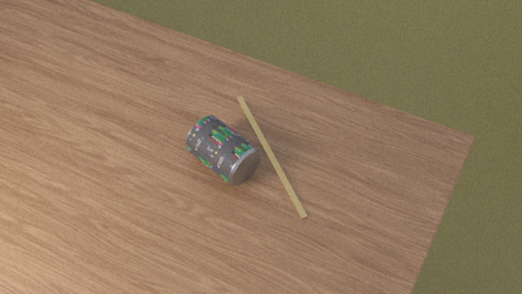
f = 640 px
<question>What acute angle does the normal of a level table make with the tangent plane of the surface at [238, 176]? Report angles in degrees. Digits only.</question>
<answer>0</answer>
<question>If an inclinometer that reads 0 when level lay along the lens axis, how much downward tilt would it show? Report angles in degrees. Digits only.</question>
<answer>56</answer>
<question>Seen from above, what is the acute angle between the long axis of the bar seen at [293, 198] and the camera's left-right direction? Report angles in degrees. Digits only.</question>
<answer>66</answer>
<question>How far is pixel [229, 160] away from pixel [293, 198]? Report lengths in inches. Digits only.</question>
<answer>4.8</answer>
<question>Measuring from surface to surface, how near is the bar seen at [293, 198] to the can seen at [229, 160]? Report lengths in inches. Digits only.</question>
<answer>1.0</answer>
